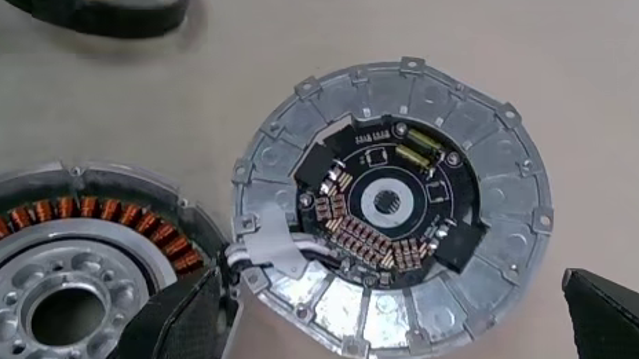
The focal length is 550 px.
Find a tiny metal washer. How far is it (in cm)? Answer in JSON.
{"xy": [390, 162], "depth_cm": 16.5}
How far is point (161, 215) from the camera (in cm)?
17.1
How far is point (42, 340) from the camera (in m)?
0.142
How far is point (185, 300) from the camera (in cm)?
8.6
